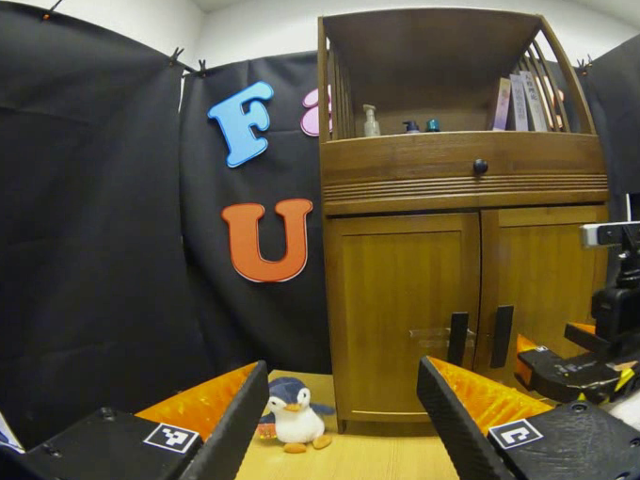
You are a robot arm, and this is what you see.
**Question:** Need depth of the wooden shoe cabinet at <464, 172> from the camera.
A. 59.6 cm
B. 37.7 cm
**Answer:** B

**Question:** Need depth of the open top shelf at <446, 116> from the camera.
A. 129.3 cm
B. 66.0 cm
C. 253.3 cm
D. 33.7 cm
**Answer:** B

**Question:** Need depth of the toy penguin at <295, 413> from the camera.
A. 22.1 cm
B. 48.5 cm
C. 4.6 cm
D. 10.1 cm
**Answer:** B

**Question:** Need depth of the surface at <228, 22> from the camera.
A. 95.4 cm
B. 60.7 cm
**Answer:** A

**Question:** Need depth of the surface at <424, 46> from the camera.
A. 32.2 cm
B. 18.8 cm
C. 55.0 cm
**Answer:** C

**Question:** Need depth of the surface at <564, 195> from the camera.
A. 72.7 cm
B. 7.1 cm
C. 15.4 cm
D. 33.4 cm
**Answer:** D

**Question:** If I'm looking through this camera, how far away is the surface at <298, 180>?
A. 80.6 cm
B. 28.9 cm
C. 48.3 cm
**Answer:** A

